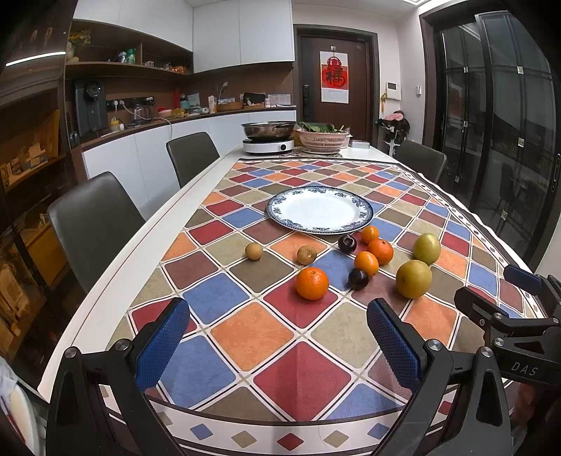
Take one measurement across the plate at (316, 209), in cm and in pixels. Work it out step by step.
Physical size ≈ 21.8 cm
Opposite edges: (267, 207), (373, 212)
Size in the image = √((373 - 267)² + (212 - 207)²) = 106 px
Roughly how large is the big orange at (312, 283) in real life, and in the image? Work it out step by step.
Physical size ≈ 3.8 cm
Opposite edges: (312, 267), (312, 300)
Size in the image = 300 - 267 = 33 px
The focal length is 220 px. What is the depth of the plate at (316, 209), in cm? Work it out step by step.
Distance from the camera = focal length × physical size / size in the image = 220 × 21.8 / 106 = 45.2 cm
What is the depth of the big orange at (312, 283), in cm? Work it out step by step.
Distance from the camera = focal length × physical size / size in the image = 220 × 3.8 / 33 = 25.3 cm
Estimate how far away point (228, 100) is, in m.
1.98
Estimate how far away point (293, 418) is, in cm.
13.5
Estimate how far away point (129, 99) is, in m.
1.12
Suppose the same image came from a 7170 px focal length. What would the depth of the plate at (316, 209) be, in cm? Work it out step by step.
Distance from the camera = focal length × physical size / size in the image = 7170 × 21.8 / 106 = 1474.6 cm
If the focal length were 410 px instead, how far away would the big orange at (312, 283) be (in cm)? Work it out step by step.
Distance from the camera = focal length × physical size / size in the image = 410 × 3.8 / 33 = 47.2 cm
